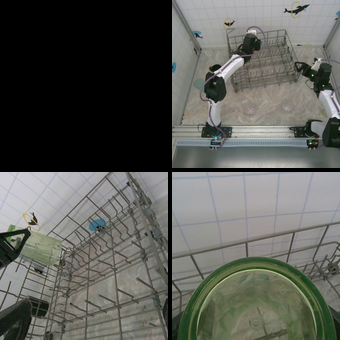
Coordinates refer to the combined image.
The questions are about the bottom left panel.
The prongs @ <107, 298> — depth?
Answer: The distance from the camera to the prongs @ <107, 298> is 38.0cm.
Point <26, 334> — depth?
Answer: The distance from the camera to point <26, 334> is 9.2cm.
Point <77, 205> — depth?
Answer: The distance from the camera to point <77, 205> is 49.6cm.
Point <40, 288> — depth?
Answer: The distance from the camera to point <40, 288> is 83.5cm.
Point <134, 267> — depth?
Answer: The distance from the camera to point <134, 267> is 36.8cm.
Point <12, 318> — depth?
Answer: The distance from the camera to point <12, 318> is 7.8cm.
